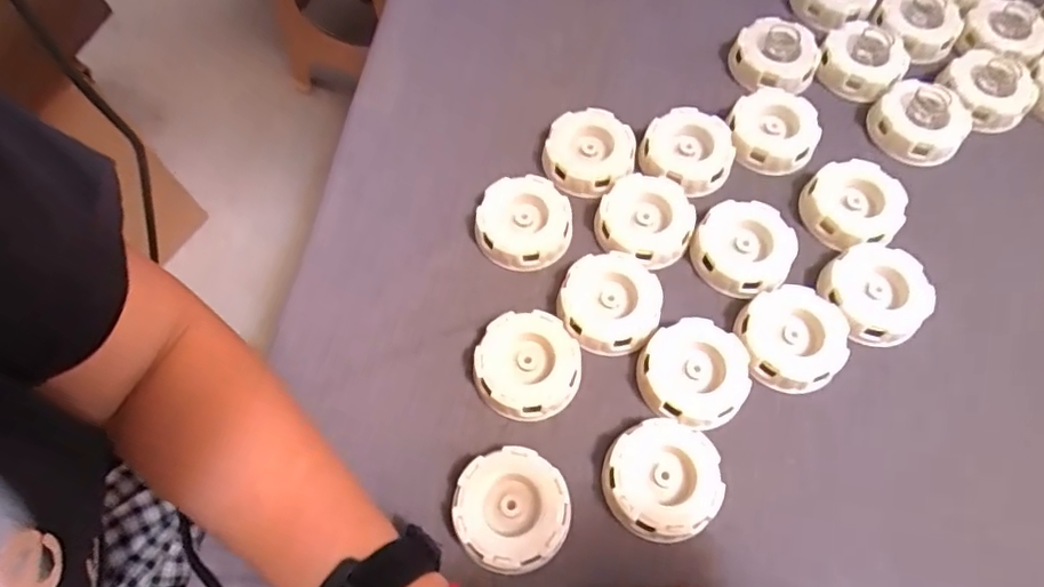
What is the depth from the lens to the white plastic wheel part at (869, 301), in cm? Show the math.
Edge pixels: (846, 249), (909, 338)
Physical size parallel to the image plane ≈ 6.8 cm
Apparent size = √((909 - 846)² + (338 - 249)²) = 109 px
Focal length ≈ 640 px
Distance = focal length · physical size / apparent size = 640 · 6.8 / 109 = 39.9 cm
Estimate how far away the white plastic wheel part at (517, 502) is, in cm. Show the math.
Edge pixels: (510, 446), (510, 574)
Physical size parallel to the image plane ≈ 6.9 cm
Apparent size = 574 - 446 = 128 px
Distance = focal length · physical size / apparent size = 640 · 6.9 / 128 = 34.5 cm
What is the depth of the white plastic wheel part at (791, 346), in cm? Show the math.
Edge pixels: (733, 330), (849, 330)
Physical size parallel to the image plane ≈ 7.0 cm
Apparent size = 849 - 733 = 116 px
Distance = focal length · physical size / apparent size = 640 · 7.0 / 116 = 38.6 cm
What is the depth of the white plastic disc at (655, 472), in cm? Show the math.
Edge pixels: (601, 484), (726, 484)
Physical size parallel to the image plane ≈ 6.8 cm
Apparent size = 726 - 601 = 125 px
Distance = focal length · physical size / apparent size = 640 · 6.8 / 125 = 34.8 cm
